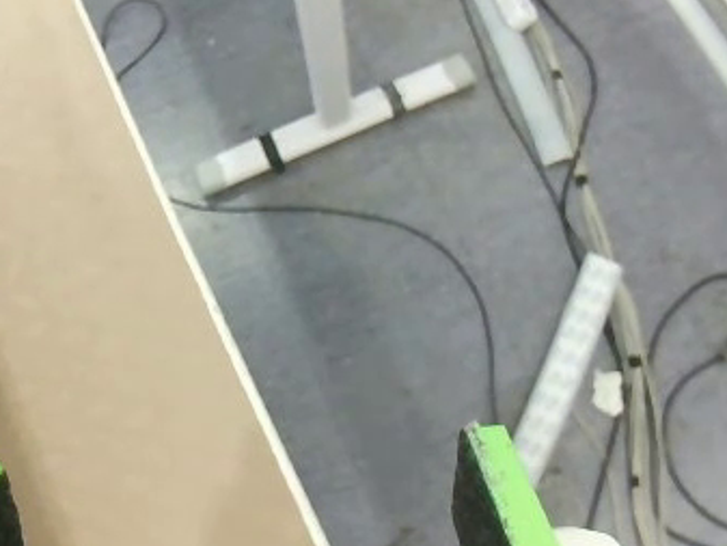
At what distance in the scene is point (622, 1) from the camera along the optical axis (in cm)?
139.5

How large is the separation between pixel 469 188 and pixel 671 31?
1.726 feet

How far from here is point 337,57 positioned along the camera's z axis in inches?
43.50

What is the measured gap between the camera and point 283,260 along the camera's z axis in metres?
1.275

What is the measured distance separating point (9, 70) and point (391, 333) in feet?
3.024

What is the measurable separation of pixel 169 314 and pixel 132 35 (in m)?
1.244

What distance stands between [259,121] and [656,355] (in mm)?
775

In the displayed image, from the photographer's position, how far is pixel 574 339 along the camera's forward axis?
3.922 feet

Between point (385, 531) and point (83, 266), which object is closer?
point (83, 266)

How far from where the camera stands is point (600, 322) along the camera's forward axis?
1.208 m

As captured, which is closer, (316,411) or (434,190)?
(316,411)

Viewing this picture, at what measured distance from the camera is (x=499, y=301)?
1.244m

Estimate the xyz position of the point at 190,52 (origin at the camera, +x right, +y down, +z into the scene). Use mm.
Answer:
(-312, -410, 1400)

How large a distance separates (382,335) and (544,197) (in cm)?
35.6

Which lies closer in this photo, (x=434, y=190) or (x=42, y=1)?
(x=42, y=1)

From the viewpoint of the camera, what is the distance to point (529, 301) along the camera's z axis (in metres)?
1.242

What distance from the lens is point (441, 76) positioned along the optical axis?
132.9cm

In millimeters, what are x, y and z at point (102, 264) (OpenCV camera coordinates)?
(-113, -4, 330)

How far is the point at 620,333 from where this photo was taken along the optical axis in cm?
121.9

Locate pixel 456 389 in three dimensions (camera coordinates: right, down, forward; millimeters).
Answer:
(145, 178, 1207)

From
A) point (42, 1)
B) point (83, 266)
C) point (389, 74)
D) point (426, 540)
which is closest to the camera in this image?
point (83, 266)

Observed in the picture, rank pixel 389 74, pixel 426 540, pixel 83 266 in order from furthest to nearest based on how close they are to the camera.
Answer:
pixel 389 74 → pixel 426 540 → pixel 83 266

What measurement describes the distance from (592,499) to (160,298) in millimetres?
995
